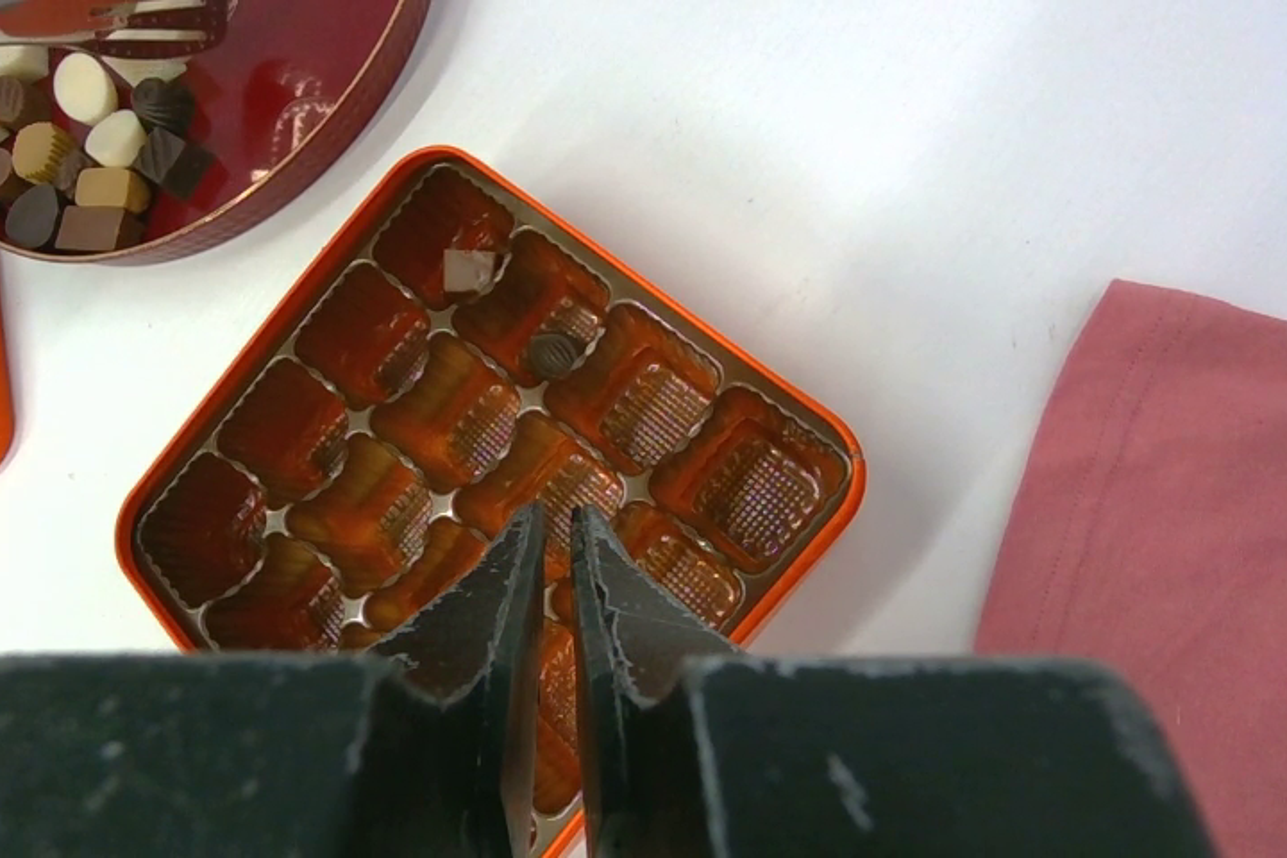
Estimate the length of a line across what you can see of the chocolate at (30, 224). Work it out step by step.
Physical size ~ 3.1 cm
Opposite edges: (23, 248), (44, 185)
Size in the image = sqrt((44 - 23)**2 + (248 - 185)**2) = 66 px
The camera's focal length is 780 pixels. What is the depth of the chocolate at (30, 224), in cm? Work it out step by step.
Depth = focal length * physical size / size in the image = 780 * 3.1 / 66 = 36.6 cm
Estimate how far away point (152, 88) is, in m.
0.358
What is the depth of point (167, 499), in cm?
26.3
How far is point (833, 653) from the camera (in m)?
0.245
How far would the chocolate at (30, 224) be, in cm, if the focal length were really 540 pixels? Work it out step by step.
Depth = focal length * physical size / size in the image = 540 * 3.1 / 66 = 25.4 cm
